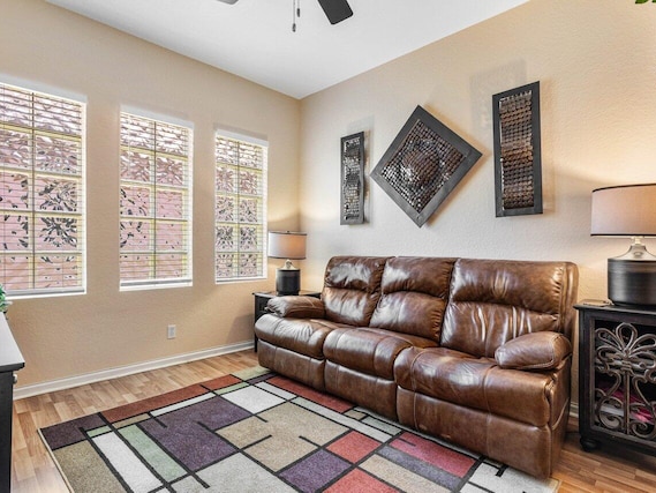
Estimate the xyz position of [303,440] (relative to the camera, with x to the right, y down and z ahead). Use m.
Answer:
(-0.15, 1.15, 2.22)

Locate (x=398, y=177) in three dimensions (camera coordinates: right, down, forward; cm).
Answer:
(68, -67, 366)

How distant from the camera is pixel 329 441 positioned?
2.22 m

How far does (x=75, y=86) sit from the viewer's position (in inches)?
115

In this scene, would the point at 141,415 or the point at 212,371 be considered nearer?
the point at 141,415

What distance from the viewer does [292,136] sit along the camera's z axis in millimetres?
4622

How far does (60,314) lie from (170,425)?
4.45ft

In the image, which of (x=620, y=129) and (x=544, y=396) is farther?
(x=620, y=129)

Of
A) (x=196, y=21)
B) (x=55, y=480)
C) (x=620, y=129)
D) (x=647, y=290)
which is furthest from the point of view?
(x=196, y=21)

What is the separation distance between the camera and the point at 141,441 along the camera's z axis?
7.00 feet

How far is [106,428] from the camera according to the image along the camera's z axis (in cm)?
227

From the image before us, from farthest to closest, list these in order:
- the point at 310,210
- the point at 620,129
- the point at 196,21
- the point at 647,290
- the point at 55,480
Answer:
the point at 310,210, the point at 196,21, the point at 620,129, the point at 647,290, the point at 55,480

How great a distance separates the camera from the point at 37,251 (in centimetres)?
279

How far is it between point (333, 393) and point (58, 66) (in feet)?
10.9

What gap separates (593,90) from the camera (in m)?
2.65

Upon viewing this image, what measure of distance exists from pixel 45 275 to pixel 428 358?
2.90 metres

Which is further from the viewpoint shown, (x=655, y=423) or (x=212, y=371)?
(x=212, y=371)

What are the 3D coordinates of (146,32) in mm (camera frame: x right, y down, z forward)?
(-1583, -1862, 3195)

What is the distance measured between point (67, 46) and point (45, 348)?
237cm

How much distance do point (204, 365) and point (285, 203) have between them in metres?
2.06

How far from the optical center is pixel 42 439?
6.98 ft

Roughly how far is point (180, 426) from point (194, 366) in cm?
121

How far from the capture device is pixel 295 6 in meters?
2.83
